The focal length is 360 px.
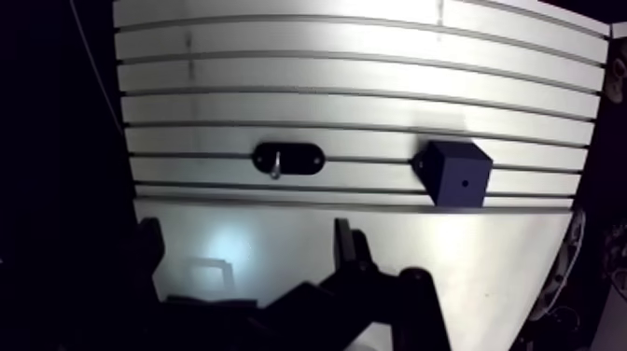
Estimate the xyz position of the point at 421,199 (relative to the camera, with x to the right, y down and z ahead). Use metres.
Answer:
(0.177, 0.022, 0.551)

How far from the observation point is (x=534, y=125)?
487mm

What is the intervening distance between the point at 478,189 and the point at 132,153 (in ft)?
1.748

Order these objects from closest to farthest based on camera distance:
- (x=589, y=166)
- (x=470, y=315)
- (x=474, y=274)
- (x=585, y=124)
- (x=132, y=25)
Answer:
(x=132, y=25)
(x=585, y=124)
(x=474, y=274)
(x=470, y=315)
(x=589, y=166)

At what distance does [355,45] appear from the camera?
1.474ft

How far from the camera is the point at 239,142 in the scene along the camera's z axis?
0.514 meters

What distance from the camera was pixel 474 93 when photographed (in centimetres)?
47.1

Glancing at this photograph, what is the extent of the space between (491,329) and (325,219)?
1.565 ft

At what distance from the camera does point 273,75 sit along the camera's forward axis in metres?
0.470

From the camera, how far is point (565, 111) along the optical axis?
0.473 meters

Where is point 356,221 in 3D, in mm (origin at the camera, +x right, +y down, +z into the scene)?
(74, 57, 557)

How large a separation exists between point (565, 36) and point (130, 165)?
0.738 meters

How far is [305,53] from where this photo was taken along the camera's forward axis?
0.462 metres

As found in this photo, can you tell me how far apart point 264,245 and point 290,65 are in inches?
11.43

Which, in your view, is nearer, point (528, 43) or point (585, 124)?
point (528, 43)

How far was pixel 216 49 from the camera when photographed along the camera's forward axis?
1.491 ft

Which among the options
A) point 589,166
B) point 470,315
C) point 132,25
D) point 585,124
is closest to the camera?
point 132,25

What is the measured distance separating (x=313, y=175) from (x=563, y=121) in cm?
43.2

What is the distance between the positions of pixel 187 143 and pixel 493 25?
1.590 ft

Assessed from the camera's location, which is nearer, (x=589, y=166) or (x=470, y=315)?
(x=470, y=315)

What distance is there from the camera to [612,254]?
1569mm

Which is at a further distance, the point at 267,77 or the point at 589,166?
the point at 589,166

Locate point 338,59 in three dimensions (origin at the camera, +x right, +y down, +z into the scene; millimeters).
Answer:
(38, -169, 459)
